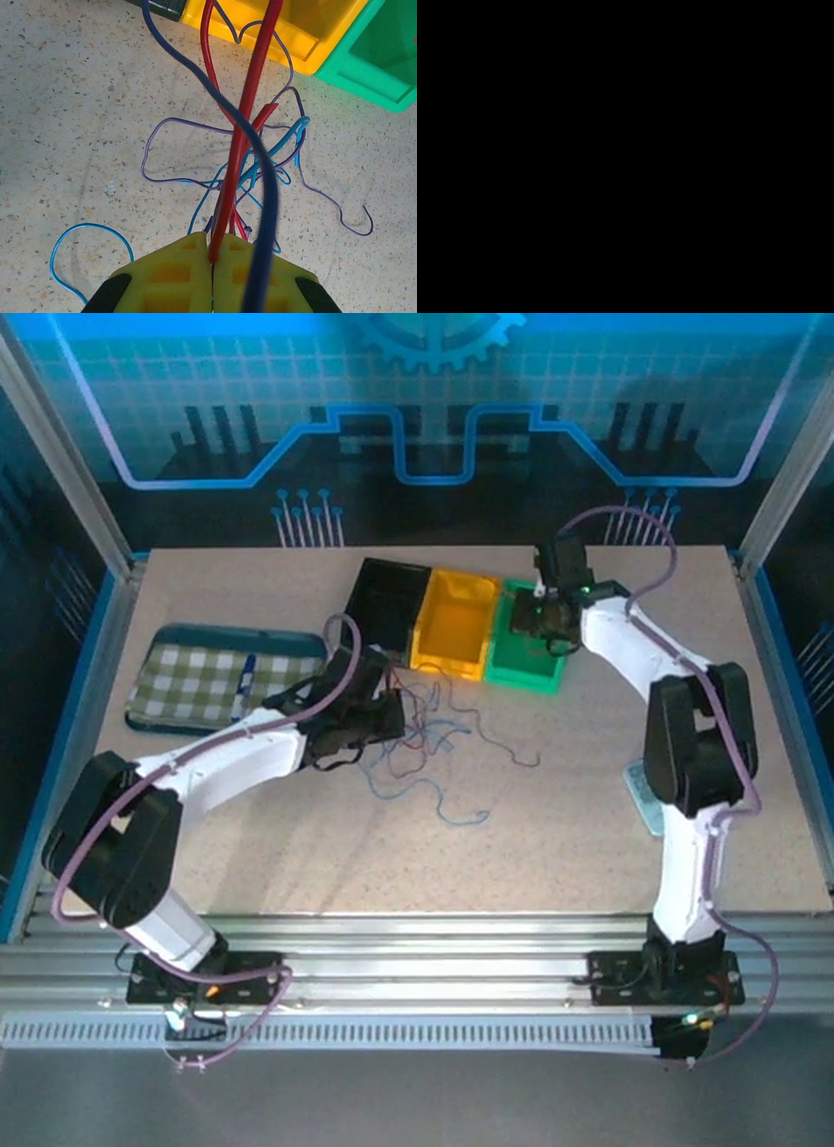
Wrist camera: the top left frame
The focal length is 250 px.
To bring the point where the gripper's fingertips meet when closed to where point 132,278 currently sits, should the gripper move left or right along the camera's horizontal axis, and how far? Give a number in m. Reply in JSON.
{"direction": "left", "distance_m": 0.020}

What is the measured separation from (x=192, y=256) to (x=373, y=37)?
1.124 feet

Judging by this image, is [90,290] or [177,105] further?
[177,105]

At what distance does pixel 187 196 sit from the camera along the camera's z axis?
0.630 ft

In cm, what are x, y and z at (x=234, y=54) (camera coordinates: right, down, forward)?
(2.3, -8.9, 22.3)

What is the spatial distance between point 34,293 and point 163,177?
10.3cm

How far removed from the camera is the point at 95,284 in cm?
16.2

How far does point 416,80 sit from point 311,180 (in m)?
0.14

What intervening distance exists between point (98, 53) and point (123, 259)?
0.14 meters

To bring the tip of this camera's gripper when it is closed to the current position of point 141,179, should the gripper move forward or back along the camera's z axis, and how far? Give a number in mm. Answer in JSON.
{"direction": "forward", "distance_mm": 87}

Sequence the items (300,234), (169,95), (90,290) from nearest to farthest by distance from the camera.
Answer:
(90,290)
(169,95)
(300,234)

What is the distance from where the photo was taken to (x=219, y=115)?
0.21m

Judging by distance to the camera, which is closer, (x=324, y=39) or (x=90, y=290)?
(x=90, y=290)

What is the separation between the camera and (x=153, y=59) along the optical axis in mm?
193

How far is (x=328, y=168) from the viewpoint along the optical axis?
0.824 ft

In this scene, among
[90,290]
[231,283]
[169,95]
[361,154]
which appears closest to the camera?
[231,283]

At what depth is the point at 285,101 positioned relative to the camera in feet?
0.79

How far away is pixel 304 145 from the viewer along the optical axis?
24.3cm

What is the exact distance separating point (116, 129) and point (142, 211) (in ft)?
0.20

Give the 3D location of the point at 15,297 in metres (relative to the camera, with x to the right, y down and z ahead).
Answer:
(-0.112, 0.082, 0.145)

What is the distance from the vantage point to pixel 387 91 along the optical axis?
0.24 metres

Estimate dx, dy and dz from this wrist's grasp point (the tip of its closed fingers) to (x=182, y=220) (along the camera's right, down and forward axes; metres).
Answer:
(-0.020, 0.014, 0.095)

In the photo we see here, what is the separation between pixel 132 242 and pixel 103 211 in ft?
0.10

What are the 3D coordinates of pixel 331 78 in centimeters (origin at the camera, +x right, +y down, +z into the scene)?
(10.8, -6.7, 22.1)

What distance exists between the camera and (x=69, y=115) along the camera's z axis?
0.546 feet

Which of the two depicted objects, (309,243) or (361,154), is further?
(361,154)

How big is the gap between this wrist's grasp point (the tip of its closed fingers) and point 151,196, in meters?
0.10
